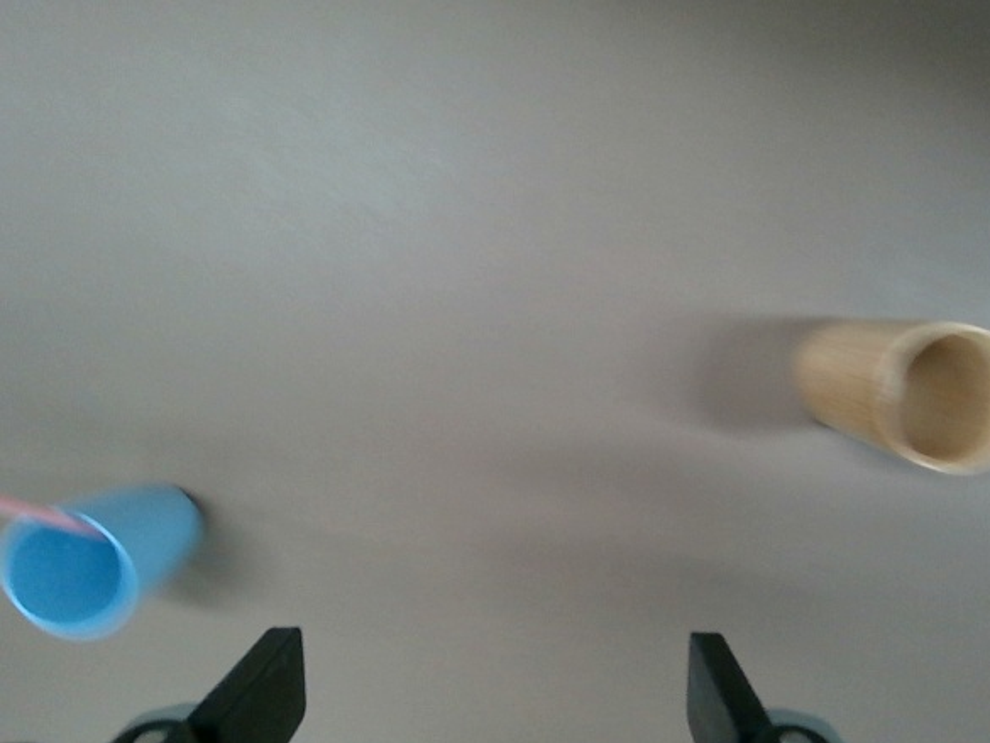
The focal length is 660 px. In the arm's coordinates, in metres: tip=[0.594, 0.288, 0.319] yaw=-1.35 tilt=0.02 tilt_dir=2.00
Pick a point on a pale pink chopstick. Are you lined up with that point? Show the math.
Pale pink chopstick: pixel (46, 517)
Where the gripper would land: (533, 437)
Offset right in the picture ≈ -0.297 m
Offset up in the picture ≈ -0.030 m
Picture right, in the arm's axes = (cos(yaw), sin(yaw)) = (cos(-1.35), sin(-1.35)) = (0.219, -0.976)
Picture up, in the arm's axes = (-sin(yaw), cos(yaw)) = (0.976, 0.219)
Move = offset right * picture right + offset up * picture up = -0.297 * (0.219, -0.976) + (-0.030) * (0.976, 0.219) = (-0.094, 0.283) m
Goal = tip + move = (0.594, 0.288) + (-0.094, 0.283) = (0.500, 0.571) m
Distance to move = sqrt((-0.094)^2 + 0.283^2) = 0.298 m
Lined up (within 0.02 m)? 0.298 >= 0.02, so no
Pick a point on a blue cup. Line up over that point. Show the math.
Blue cup: pixel (77, 584)
Where the gripper would land: (533, 437)
Offset right in the picture ≈ -0.308 m
Offset up in the picture ≈ -0.086 m
Picture right, in the arm's axes = (cos(yaw), sin(yaw)) = (cos(-1.35), sin(-1.35)) = (0.219, -0.976)
Picture up, in the arm's axes = (-sin(yaw), cos(yaw)) = (0.976, 0.219)
Move = offset right * picture right + offset up * picture up = -0.308 * (0.219, -0.976) + (-0.086) * (0.976, 0.219) = (-0.151, 0.282) m
Goal = tip + move = (0.594, 0.288) + (-0.151, 0.282) = (0.443, 0.570) m
Distance to move = sqrt((-0.151)^2 + 0.282^2) = 0.320 m
Lined up already (within 0.02 m)? 0.320 >= 0.02, so no
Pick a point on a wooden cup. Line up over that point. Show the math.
Wooden cup: pixel (938, 393)
Where the gripper would land: (533, 437)
Offset right in the picture ≈ 0.262 m
Offset up in the picture ≈ 0.034 m
Picture right, in the arm's axes = (cos(yaw), sin(yaw)) = (cos(-1.35), sin(-1.35)) = (0.219, -0.976)
Picture up, in the arm's axes = (-sin(yaw), cos(yaw)) = (0.976, 0.219)
Move = offset right * picture right + offset up * picture up = 0.262 * (0.219, -0.976) + 0.034 * (0.976, 0.219) = (0.091, -0.248) m
Goal = tip + move = (0.594, 0.288) + (0.091, -0.248) = (0.685, 0.040) m
Distance to move = sqrt(0.091^2 + (-0.248)^2) = 0.264 m
Lined up already (within 0.02 m)? 0.264 >= 0.02, so no
